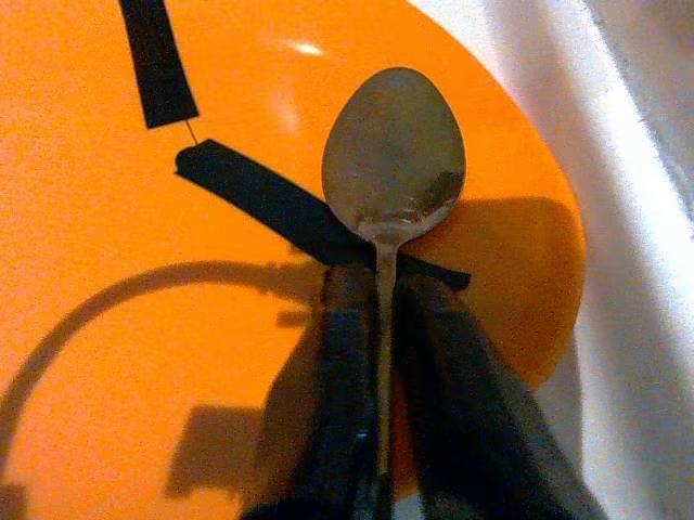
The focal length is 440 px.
Could you estimate how much farther the surface at [89, 166] is from the camera than the surface at [23, 455]? (Unit: mm) No need to be exact.
Answer: The surface at [89, 166] sits deeper in the scene than the surface at [23, 455], by 32 mm.
Any idea how far the metal spoon at [393, 151] is from the surface at [293, 145]? (Unit: mm) No need to be exact.
Answer: The distance of the metal spoon at [393, 151] from the surface at [293, 145] is about 31 mm.
Please tell me the depth of the metal spoon at [393, 151] as seen from the camera. (Unit: mm) No need to be exact.
Answer: The camera is separated from the metal spoon at [393, 151] by 120 mm.
Is the surface at [85, 492] farther from the camera than the surface at [234, 307]?
Answer: No
Depth reading at the surface at [478, 223]? (Unit: mm) No need to be exact.
Answer: The distance from the camera to the surface at [478, 223] comes out to 120 mm.
